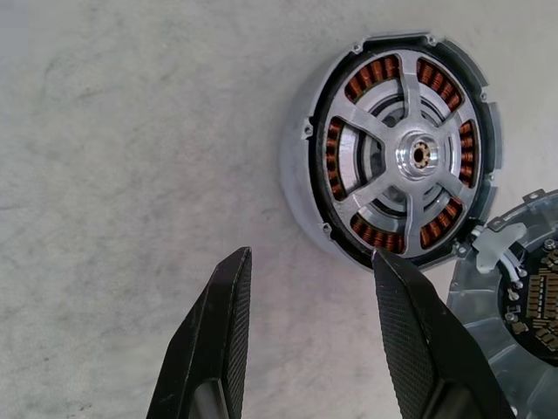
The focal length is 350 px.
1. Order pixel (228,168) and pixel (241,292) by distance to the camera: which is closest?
pixel (241,292)
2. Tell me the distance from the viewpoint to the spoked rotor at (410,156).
0.134 metres
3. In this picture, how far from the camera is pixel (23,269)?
0.116 metres
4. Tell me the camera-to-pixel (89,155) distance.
0.122 metres
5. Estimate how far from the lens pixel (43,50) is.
0.115 metres
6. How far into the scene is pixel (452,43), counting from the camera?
0.144 metres
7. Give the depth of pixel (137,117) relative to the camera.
0.128 metres
